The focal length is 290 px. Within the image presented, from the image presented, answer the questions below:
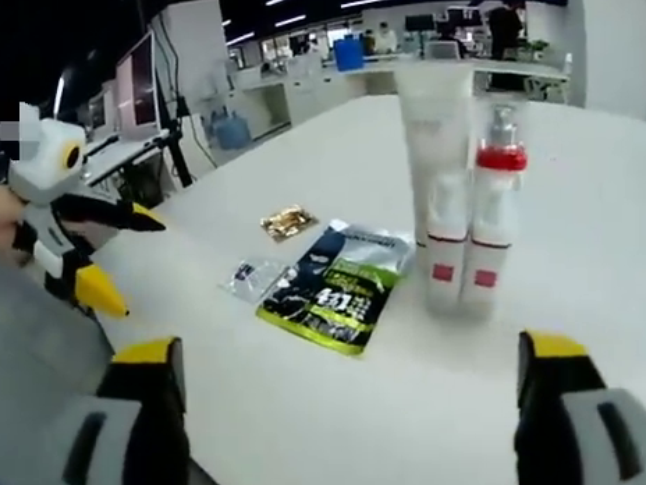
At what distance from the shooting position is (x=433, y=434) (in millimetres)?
149

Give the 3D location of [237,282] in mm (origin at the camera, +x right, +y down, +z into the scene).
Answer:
(-96, 46, 317)

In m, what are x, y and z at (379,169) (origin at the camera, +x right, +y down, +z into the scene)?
(0.095, -0.123, 0.477)

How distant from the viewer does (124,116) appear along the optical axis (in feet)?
2.167

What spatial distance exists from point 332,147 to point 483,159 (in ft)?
1.612

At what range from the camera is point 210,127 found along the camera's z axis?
348.7cm

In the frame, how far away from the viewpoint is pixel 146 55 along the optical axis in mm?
478

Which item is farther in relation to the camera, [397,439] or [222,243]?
[222,243]

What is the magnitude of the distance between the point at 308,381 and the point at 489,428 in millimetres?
134

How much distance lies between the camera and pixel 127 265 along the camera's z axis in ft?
1.286

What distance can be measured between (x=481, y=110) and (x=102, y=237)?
6.024 ft

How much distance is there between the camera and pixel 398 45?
4235 millimetres

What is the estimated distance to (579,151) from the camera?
0.390 m

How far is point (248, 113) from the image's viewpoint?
3.461m

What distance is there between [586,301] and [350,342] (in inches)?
8.51

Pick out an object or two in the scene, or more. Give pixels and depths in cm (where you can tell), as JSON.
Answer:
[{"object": "tall white tube", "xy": [436, 176]}, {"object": "red-capped spray bottle", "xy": [493, 218], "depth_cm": 15.5}]

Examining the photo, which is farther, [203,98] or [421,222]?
[203,98]
